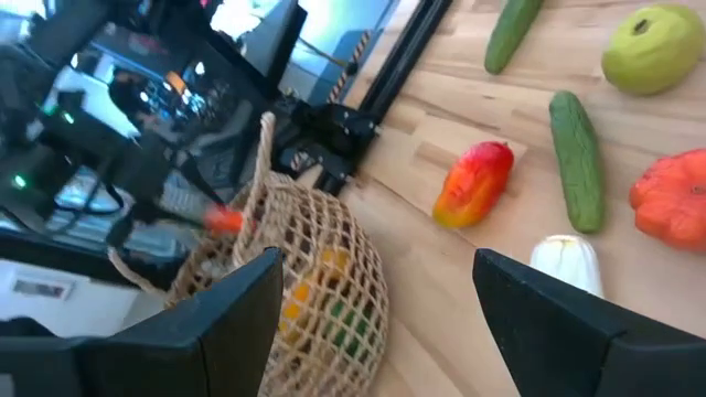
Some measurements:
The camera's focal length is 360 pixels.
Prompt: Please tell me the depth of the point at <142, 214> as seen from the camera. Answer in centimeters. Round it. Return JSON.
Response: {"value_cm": 43}

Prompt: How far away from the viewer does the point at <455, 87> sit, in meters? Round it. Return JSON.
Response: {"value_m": 0.56}

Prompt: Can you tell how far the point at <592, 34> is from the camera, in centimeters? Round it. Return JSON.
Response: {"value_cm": 41}

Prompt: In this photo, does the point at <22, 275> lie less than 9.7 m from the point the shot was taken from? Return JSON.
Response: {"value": true}

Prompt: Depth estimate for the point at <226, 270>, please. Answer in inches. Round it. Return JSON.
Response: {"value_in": 25}

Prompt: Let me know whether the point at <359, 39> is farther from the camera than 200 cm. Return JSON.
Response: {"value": true}

